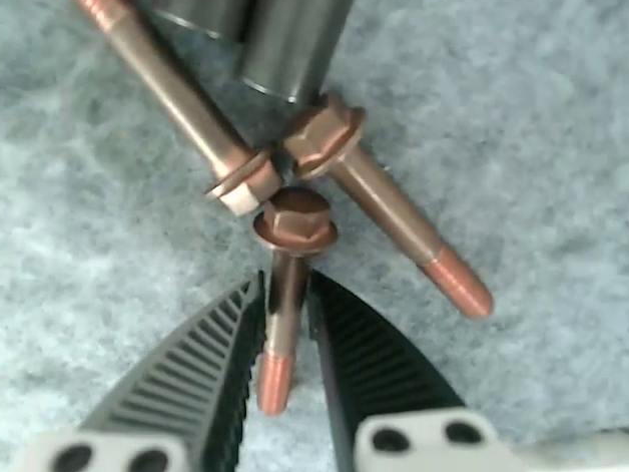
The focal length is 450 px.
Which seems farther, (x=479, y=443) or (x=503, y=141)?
(x=503, y=141)

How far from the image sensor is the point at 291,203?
101 mm

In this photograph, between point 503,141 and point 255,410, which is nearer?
point 503,141

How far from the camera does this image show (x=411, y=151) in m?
0.11

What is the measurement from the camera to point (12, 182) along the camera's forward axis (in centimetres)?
11.3

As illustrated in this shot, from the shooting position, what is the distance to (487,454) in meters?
0.07

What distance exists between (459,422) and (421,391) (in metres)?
0.01

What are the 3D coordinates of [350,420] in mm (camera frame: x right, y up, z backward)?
(6, -33, -80)

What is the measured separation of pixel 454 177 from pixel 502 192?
1.3 centimetres

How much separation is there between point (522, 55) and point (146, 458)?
4.21 inches

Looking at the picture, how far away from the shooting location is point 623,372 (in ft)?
0.46

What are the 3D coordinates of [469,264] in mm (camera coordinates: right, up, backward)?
(42, -8, -123)

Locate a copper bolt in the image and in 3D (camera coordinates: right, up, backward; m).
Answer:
(293, 222), at (-0.005, 0.003, -0.100)

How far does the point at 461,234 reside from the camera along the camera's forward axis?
12.0cm

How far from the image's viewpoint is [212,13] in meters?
0.08

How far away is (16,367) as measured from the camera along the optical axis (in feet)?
0.46

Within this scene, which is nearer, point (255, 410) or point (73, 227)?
point (73, 227)

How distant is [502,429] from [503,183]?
8.7 cm
